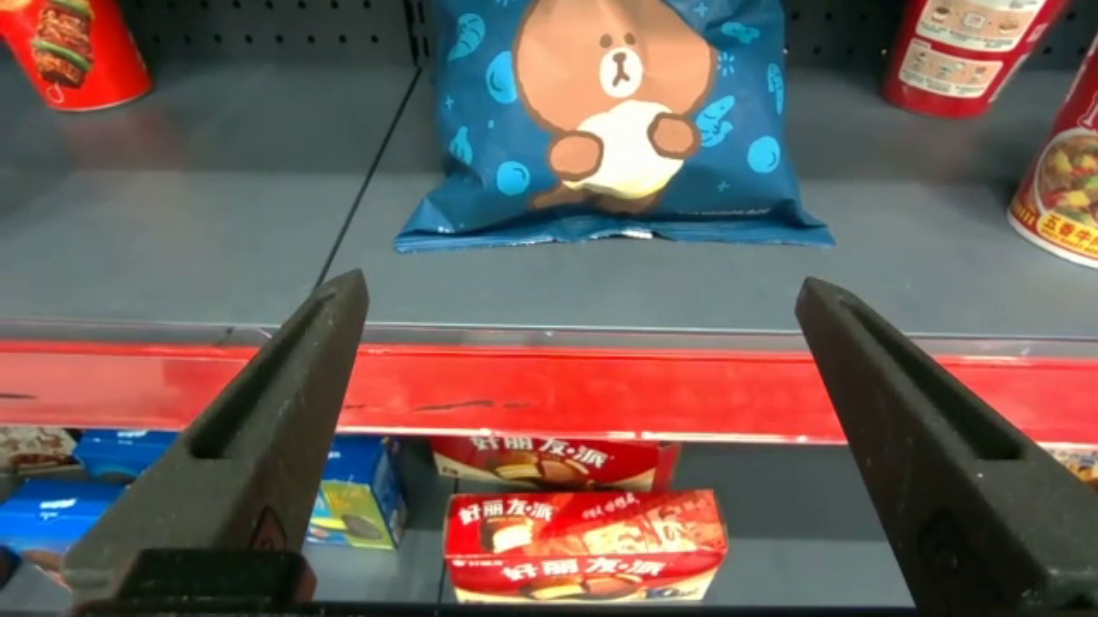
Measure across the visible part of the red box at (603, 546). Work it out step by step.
Real span ≈ 23.7 cm
Edge pixels: (446, 549), (726, 545)
Apparent span = √((726 − 446)² + (549 − 545)²) = 280 px
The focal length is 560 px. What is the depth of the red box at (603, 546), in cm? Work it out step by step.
Distance from the camera = focal length × real span / apparent span = 560 × 23.7 / 280 = 47.4 cm
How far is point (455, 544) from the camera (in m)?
0.475
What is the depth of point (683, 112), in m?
0.242
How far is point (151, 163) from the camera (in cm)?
33.8
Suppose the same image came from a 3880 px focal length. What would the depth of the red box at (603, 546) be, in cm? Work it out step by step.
Distance from the camera = focal length × real span / apparent span = 3880 × 23.7 / 280 = 328.4 cm
